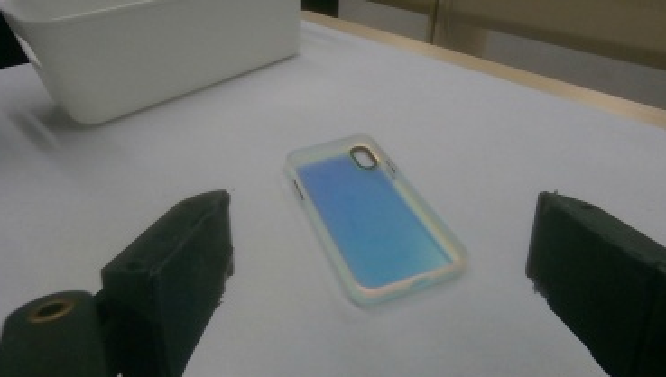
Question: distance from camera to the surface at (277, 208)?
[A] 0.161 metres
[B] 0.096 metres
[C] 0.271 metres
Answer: [C] 0.271 metres

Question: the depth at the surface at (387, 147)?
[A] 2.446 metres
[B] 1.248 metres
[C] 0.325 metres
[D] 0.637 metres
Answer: [C] 0.325 metres

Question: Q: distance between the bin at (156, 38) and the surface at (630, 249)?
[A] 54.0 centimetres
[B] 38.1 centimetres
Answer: [B] 38.1 centimetres

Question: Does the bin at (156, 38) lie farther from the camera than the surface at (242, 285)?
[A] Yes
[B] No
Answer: [A] Yes

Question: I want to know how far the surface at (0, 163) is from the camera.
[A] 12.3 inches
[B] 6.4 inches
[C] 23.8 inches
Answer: [A] 12.3 inches

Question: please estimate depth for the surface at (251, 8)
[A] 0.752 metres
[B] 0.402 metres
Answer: [B] 0.402 metres

